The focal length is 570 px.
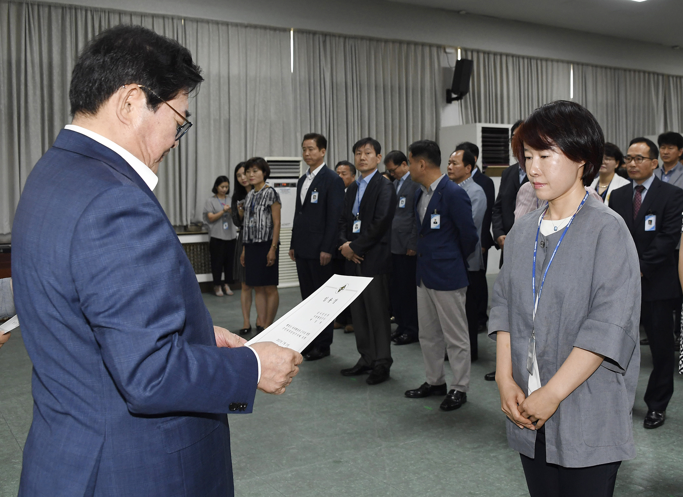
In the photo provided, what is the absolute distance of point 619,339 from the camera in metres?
1.28

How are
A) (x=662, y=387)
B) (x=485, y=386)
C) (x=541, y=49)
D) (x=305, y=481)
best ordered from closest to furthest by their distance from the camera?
(x=305, y=481), (x=662, y=387), (x=485, y=386), (x=541, y=49)

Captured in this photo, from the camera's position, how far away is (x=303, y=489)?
7.97 feet

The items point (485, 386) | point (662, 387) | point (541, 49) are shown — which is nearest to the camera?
point (662, 387)

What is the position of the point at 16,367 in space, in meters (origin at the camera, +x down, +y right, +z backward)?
(0.89, -2.45, -4.31)

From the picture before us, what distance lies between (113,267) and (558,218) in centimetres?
105

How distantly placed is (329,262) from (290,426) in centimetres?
157

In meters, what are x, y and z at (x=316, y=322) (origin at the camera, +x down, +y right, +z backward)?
(0.17, -0.06, -1.29)

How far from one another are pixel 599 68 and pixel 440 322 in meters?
9.24

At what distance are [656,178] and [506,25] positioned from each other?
22.9 feet

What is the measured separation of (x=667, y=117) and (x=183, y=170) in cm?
983

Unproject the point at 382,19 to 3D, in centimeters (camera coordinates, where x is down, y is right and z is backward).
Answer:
(-343, 61, -857)

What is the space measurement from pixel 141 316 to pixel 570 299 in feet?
3.14

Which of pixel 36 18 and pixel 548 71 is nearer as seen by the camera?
pixel 36 18

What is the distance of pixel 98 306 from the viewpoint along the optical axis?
884 millimetres

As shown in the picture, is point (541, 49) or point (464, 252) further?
point (541, 49)

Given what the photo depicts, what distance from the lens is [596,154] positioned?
1.41m

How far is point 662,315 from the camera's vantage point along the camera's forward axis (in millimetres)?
3158

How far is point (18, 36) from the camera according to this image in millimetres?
6559

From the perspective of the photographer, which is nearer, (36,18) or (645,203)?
(645,203)

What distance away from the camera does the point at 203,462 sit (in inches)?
41.7

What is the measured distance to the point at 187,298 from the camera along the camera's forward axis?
102cm

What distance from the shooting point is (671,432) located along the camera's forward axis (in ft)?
9.66
